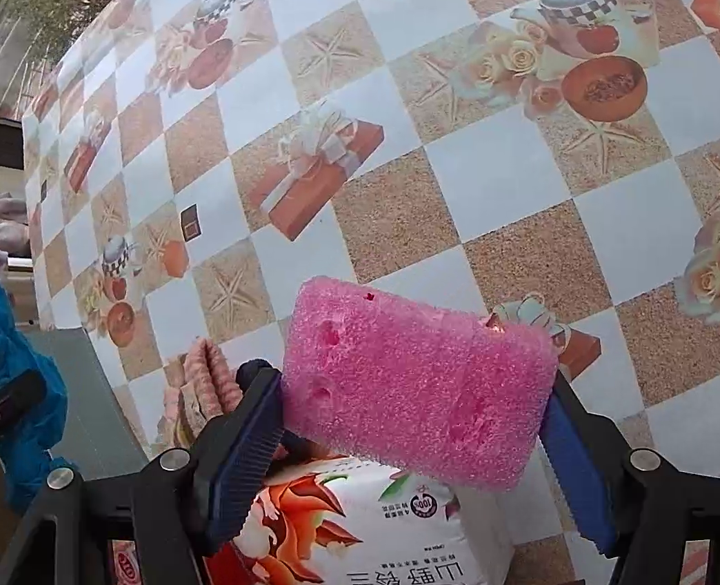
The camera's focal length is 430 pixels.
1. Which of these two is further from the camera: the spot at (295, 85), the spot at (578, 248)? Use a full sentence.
Of the spot at (295, 85) and the spot at (578, 248), the one with the larger depth is the spot at (295, 85).
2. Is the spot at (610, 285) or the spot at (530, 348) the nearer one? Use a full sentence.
Between the spot at (610, 285) and the spot at (530, 348), the one closer to the camera is the spot at (530, 348).
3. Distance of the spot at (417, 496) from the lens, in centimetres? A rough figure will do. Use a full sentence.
The distance between the camera and the spot at (417, 496) comes out to 18 centimeters.
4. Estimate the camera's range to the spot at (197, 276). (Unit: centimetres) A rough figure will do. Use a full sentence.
The photo places the spot at (197, 276) at a depth of 31 centimeters.
